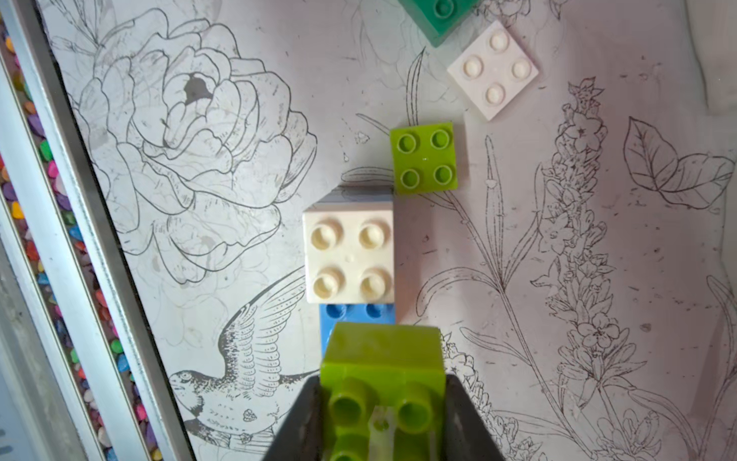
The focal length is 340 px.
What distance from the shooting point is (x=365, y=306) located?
0.139 metres

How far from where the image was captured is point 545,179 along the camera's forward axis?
0.601 ft

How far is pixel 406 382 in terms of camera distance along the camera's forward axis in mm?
86

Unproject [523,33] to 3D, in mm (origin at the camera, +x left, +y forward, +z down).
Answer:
(-81, 169, -97)

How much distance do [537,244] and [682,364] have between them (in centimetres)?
11.1

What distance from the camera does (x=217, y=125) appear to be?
0.623 ft

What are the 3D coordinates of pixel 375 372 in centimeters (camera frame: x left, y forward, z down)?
(-0.2, 8.7, 3.2)

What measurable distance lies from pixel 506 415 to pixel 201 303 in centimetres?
19.6

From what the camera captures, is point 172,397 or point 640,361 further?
point 172,397

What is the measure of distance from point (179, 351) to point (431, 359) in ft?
0.624

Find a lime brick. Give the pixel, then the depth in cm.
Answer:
(383, 362), 8.7 cm

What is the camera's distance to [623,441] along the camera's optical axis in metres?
0.212

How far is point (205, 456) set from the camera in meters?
0.235

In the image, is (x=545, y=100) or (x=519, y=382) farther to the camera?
(x=519, y=382)

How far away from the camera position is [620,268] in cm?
19.0

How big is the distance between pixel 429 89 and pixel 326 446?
156 mm

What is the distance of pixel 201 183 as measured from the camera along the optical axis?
0.198 meters
